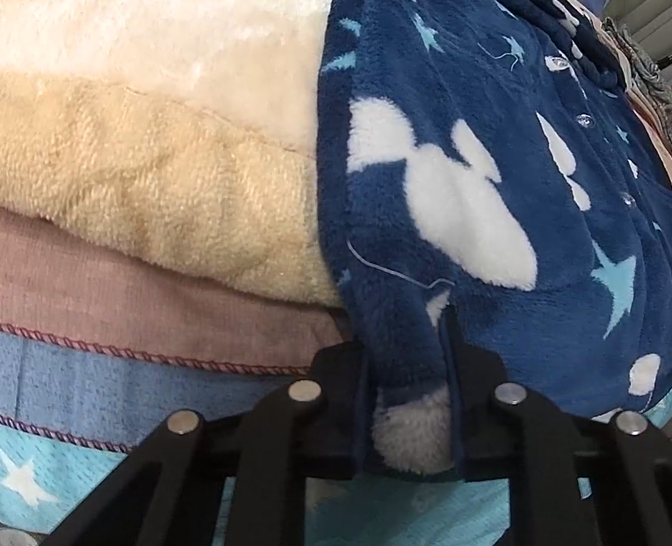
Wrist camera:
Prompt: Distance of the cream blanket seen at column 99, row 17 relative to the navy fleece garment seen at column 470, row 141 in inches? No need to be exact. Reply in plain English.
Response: Around 6 in, point to point.

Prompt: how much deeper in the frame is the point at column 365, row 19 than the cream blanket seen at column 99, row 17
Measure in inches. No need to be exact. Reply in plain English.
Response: Depth difference is 2 in.

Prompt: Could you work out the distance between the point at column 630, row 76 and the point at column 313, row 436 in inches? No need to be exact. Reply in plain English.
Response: That's roughly 28 in.

